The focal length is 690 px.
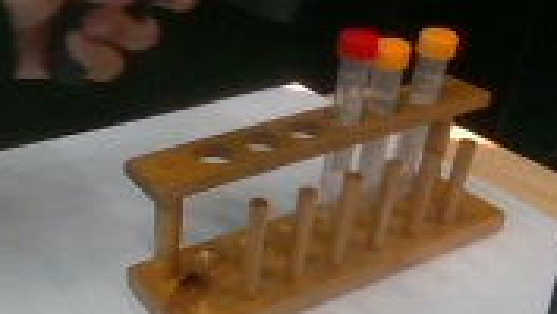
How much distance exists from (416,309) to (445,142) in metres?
0.112

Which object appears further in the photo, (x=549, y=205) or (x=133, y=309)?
(x=549, y=205)

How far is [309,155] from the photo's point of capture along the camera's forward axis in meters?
0.379

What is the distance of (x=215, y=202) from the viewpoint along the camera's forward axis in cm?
47.5

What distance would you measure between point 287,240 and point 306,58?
115.7 centimetres

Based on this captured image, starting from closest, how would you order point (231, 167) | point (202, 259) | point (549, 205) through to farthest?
1. point (231, 167)
2. point (202, 259)
3. point (549, 205)

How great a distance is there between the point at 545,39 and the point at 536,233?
110.9cm

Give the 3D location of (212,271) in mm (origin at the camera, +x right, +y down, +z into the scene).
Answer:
(-37, 65, 383)

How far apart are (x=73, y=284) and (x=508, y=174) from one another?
36.8cm

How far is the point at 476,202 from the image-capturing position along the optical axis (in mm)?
479

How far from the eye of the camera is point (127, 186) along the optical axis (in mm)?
483

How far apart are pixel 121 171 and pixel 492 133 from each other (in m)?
1.255

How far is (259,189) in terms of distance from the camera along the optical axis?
0.494 m

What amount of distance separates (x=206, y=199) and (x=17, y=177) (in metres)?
0.142

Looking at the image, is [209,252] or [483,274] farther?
[483,274]

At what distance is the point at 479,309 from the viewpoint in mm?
403

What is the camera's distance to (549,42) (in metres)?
1.499

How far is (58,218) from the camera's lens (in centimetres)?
43.9

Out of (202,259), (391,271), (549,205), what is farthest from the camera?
(549,205)

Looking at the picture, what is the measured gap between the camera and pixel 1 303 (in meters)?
0.359

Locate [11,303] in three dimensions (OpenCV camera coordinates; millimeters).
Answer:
(-149, 82, 360)

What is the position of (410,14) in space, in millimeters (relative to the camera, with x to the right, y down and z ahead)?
(266, -298, 1575)
